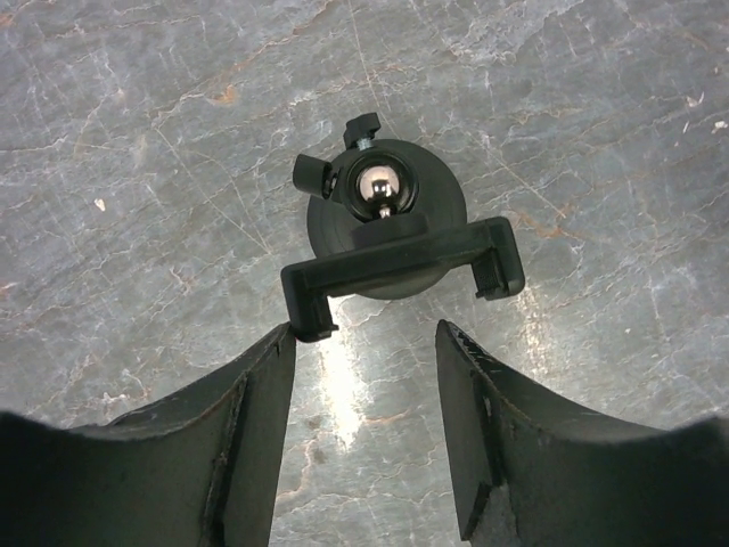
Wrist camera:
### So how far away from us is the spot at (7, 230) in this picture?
That's 34.3 cm.

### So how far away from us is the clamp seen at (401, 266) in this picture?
That's 13.4 cm.

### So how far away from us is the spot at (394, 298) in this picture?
That's 32.1 cm.

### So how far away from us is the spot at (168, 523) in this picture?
That's 6.0 cm.

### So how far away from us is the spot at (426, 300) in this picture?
That's 32.5 cm.

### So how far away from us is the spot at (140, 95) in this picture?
That's 33.2 cm.

